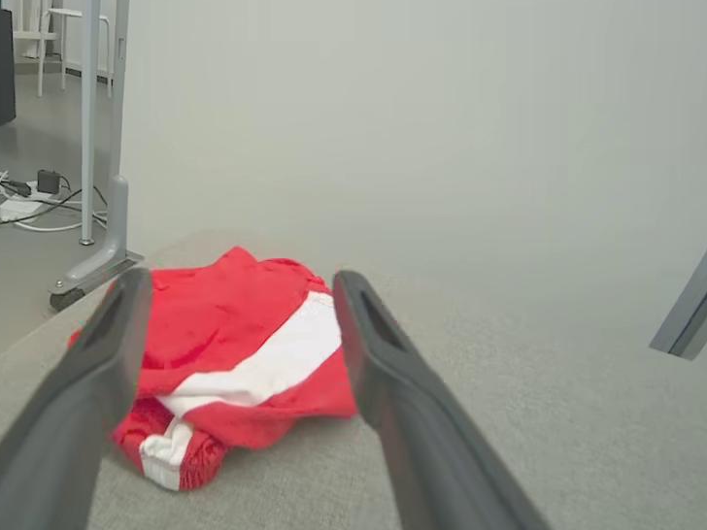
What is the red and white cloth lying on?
The cloth is lying on a grey surface.
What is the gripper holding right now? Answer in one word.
Nothing
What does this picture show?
A gripper's two dark fingers are open in front of a crumpled red and white piece of fabric on a grey surface, with a plain white panel behind it and cables on the floor in the background.
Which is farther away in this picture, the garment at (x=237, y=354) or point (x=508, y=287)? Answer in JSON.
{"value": "point (x=508, y=287)"}
